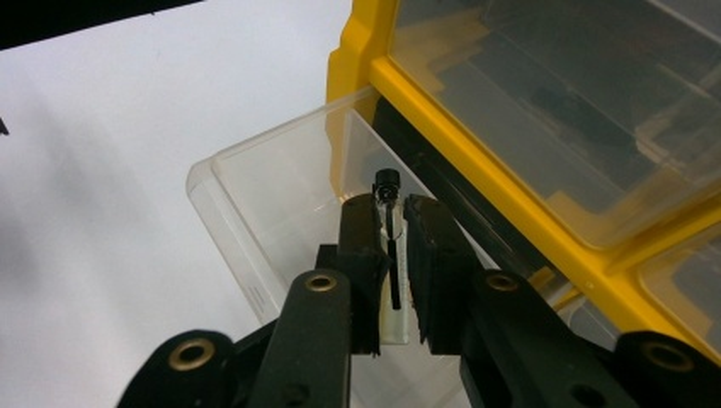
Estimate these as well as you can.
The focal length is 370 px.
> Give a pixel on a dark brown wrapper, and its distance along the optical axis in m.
This photo doesn't show any dark brown wrapper.
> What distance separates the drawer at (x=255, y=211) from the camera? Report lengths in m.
About 0.192 metres from the camera.
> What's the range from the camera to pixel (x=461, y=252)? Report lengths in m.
Approximately 0.075 metres.
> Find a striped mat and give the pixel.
This photo doesn't show any striped mat.
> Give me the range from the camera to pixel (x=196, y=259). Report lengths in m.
Depth: 0.230 metres.
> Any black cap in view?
Yes.
